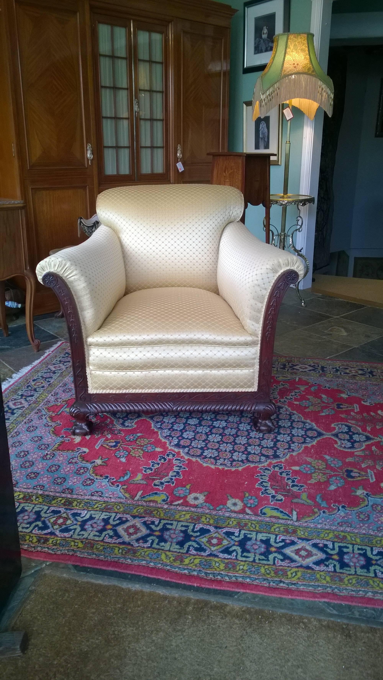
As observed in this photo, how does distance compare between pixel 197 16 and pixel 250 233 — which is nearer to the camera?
pixel 250 233

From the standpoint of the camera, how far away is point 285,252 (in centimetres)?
200

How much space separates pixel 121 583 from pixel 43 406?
3.69 feet

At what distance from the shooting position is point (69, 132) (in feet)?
11.8

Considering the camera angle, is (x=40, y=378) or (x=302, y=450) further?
(x=40, y=378)

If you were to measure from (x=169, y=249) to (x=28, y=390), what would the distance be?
3.11 feet

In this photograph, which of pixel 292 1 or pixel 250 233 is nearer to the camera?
pixel 250 233

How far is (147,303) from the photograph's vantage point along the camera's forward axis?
219cm

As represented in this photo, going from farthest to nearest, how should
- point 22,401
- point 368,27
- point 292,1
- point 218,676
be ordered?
point 368,27 → point 292,1 → point 22,401 → point 218,676

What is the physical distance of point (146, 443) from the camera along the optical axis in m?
2.02

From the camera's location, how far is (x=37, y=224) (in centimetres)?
356

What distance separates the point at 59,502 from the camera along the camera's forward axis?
1.67 meters

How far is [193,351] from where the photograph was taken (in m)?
1.96

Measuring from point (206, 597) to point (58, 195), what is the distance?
118 inches

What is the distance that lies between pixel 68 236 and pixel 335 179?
4.56 metres

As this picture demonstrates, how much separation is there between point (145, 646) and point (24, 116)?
125 inches

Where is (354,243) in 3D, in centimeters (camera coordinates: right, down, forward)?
(238, -141, 763)

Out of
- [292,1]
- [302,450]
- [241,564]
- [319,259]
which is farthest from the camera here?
[319,259]

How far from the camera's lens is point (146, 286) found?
2543mm

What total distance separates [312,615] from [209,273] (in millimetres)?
1639

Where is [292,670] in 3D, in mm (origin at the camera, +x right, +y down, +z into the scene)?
(218, 715, 1129)

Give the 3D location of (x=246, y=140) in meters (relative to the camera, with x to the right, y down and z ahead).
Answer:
(0.49, -1.78, 4.66)

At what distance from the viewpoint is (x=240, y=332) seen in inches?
77.8
